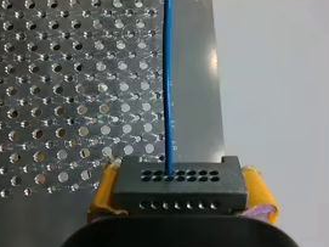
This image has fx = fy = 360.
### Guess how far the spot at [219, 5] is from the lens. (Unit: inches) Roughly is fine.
14 in

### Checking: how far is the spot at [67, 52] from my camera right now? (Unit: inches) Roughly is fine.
14 in

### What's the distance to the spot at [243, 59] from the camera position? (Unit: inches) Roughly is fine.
15 in

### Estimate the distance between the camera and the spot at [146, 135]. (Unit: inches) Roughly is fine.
14 in

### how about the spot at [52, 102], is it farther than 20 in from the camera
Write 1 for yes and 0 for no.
0

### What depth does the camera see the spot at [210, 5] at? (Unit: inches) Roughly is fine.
14 in

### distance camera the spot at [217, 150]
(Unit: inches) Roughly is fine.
14 in

